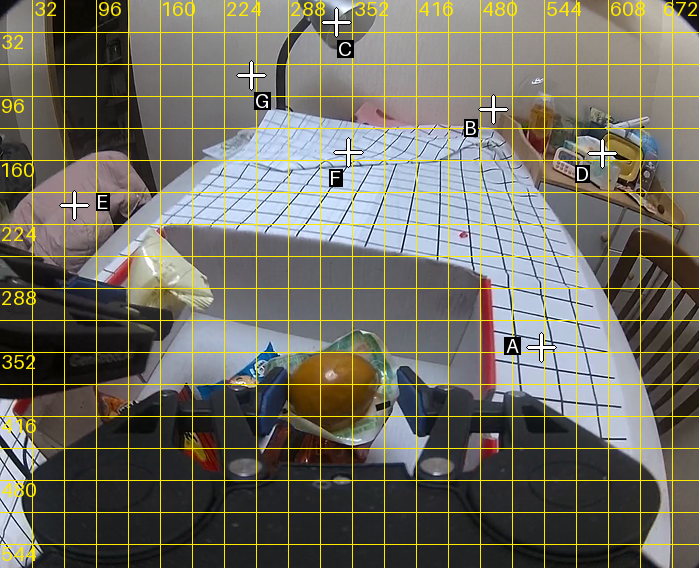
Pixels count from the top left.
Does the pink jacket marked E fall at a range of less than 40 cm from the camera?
nope
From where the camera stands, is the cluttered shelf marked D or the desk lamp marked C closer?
the desk lamp
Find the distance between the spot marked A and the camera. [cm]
about 29.8 cm
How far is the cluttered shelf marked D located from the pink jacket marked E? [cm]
about 146.9 cm
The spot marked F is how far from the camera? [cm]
about 66.3 cm
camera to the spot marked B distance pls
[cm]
about 78.4 cm
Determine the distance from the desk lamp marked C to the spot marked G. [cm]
about 44.9 cm
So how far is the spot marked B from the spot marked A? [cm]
about 82.1 cm
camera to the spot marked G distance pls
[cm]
about 81.3 cm
